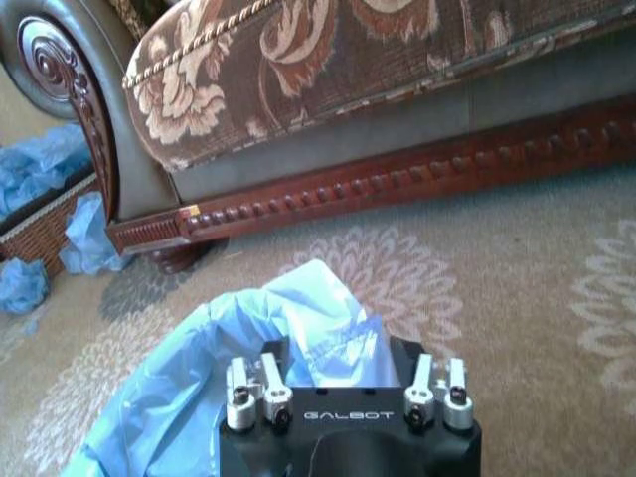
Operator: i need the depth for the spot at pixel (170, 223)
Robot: 83.4cm
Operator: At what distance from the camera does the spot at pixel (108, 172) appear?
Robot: 79.8cm
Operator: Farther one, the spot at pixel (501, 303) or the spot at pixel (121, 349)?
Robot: the spot at pixel (121, 349)
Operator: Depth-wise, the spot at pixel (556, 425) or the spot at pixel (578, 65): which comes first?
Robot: the spot at pixel (556, 425)
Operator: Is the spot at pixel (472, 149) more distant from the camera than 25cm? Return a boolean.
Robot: true
